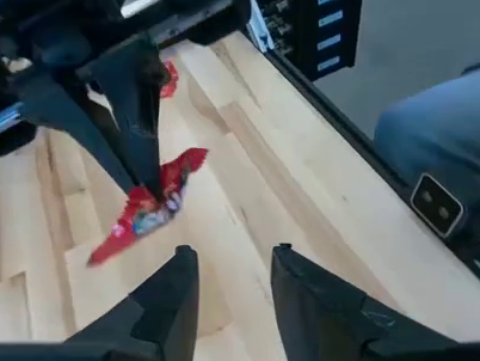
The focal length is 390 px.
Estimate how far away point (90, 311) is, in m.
0.356
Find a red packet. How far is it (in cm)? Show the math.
Position in the image: (147, 214)
Edges: (133, 188), (162, 225)
Size in the image = √((162 − 133)² + (225 − 188)²) = 47 px
Actual size ≈ 2.4 cm
Depth = focal length × actual size ÷ size in the image = 390 × 2.4 ÷ 47 = 19.9 cm
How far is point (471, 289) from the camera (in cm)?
29.4
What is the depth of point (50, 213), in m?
0.437
